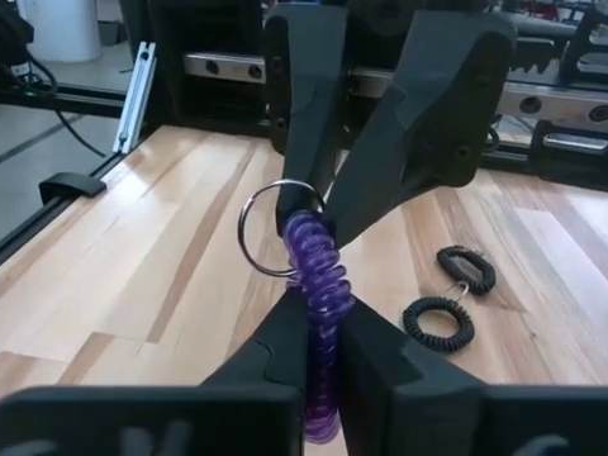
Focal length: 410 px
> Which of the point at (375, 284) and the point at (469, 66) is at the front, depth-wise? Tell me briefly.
The nearer one is the point at (469, 66).
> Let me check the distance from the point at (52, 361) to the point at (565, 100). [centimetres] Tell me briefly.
27.5 cm
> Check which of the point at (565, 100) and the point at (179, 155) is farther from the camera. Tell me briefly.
That's the point at (179, 155).
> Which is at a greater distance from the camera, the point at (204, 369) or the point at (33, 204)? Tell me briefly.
My answer is the point at (33, 204).
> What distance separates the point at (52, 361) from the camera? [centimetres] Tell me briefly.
The depth is 23.0 cm.
